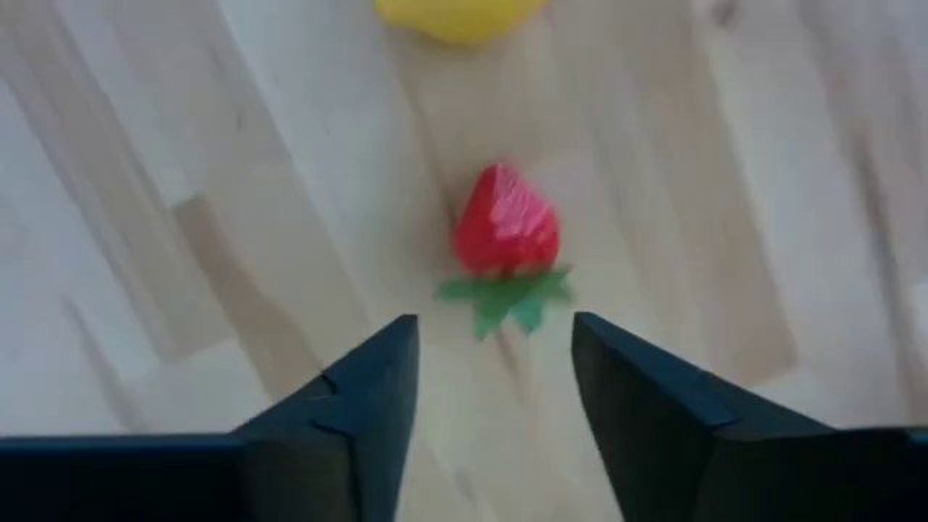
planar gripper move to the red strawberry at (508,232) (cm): 0.2 to the right, 1.7 up
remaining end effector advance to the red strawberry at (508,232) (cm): 2.8
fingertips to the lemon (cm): 7.8
